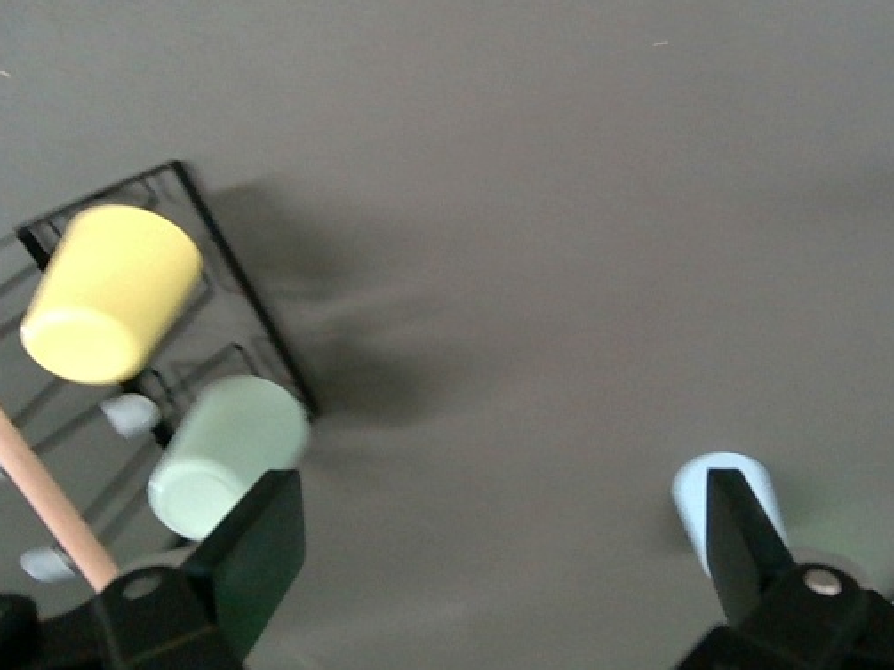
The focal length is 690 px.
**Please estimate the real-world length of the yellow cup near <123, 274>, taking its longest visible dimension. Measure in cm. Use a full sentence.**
The longest side of the yellow cup near <123, 274> is approximately 10.5 centimetres.

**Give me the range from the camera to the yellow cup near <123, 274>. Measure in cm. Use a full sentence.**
Seen from the camera, the yellow cup near <123, 274> lies at a depth of 37.8 centimetres.

